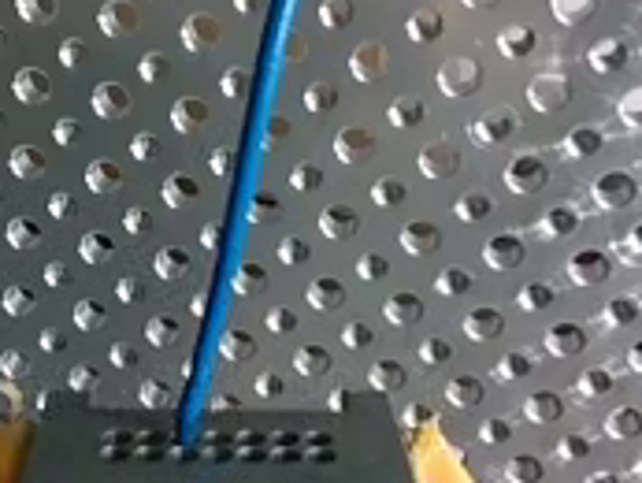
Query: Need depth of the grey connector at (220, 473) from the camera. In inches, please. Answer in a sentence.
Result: Judging by eye, the grey connector at (220, 473) is 4.5 in from the camera.
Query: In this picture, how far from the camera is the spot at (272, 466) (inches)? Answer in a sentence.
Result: The estimated depth of the spot at (272, 466) from the camera is 4.6 in.
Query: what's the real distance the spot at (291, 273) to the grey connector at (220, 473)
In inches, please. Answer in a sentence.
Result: The 3D distance between the spot at (291, 273) and the grey connector at (220, 473) comes to 6.7 in.
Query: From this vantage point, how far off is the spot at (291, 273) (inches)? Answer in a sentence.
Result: The spot at (291, 273) appears at a camera distance of 11.2 in.
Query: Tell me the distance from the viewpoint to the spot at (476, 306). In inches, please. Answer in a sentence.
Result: Along the camera's viewing axis, the spot at (476, 306) is 11.2 in out.
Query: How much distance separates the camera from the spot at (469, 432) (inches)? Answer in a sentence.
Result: Along the camera's viewing axis, the spot at (469, 432) is 11.8 in out.
